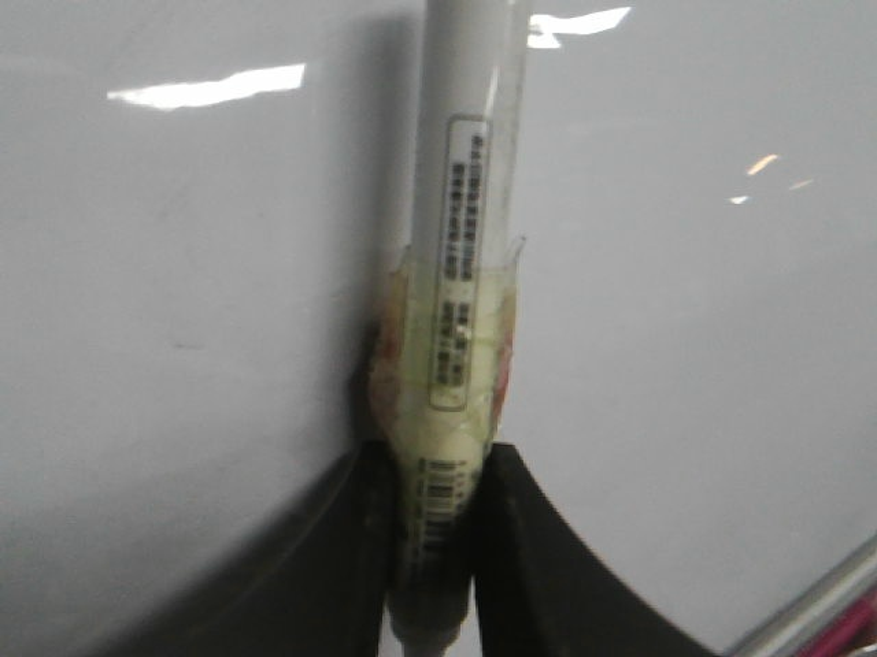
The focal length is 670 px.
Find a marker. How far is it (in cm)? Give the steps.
Location: (440, 370)
Edge pixels: (386, 316), (510, 334)
Size in the image = sqrt((510 - 386)^2 + (334 - 316)^2) = 125 px
Physical size: about 1.9 cm
Depth = focal length * physical size / size in the image = 670 * 1.9 / 125 = 10.2 cm
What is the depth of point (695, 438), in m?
0.166
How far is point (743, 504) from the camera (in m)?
0.190
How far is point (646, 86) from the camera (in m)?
0.127
